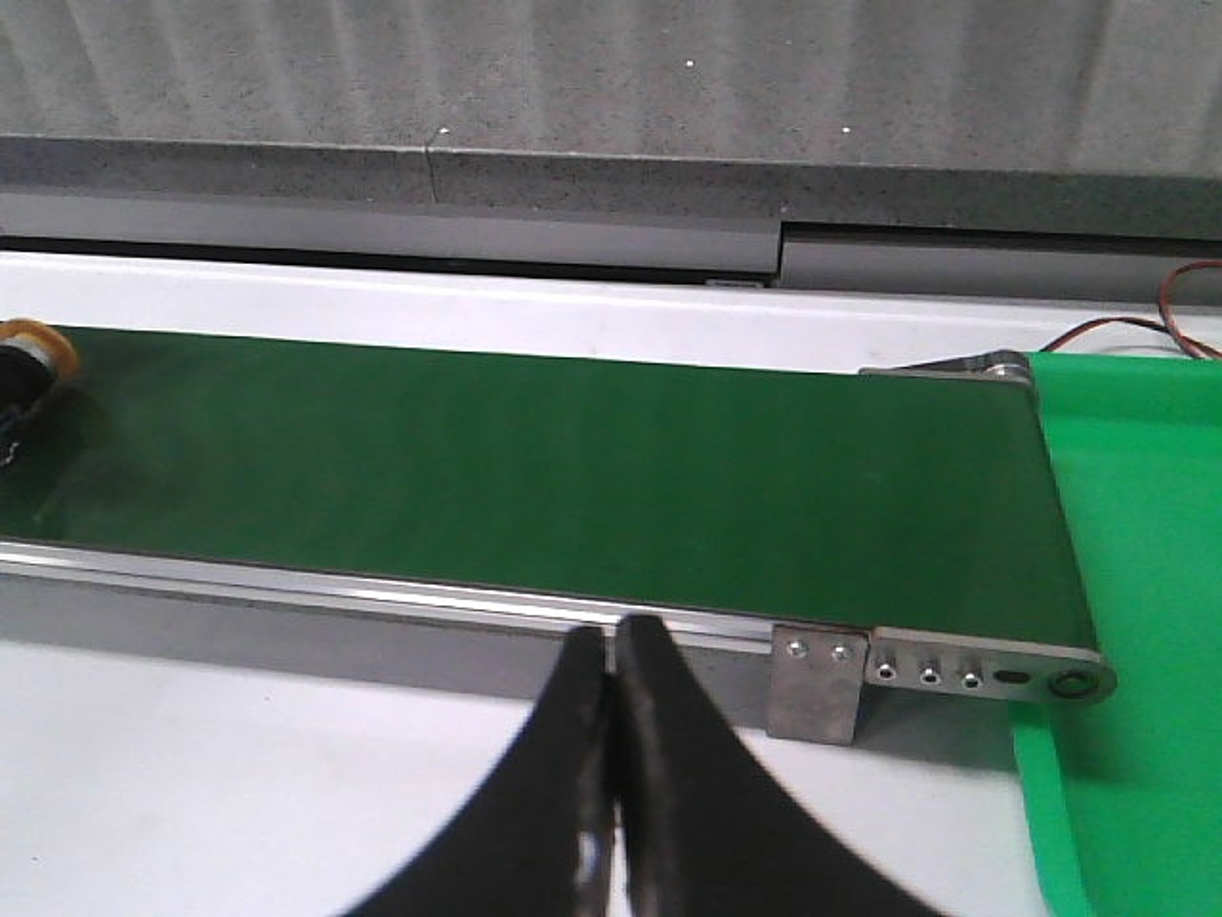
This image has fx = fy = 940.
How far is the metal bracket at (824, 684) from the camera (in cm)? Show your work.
Actual span: about 3.3 cm
Edge pixels: (770, 680), (861, 688)
Span in pixels = sqrt((861 - 770)^2 + (688 - 680)^2) = 91 px
Distance from the camera = focal length * actual span / span in pixels = 940 * 3.3 / 91 = 34.1 cm
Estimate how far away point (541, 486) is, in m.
0.400
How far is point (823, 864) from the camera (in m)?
0.065
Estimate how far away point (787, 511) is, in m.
0.381
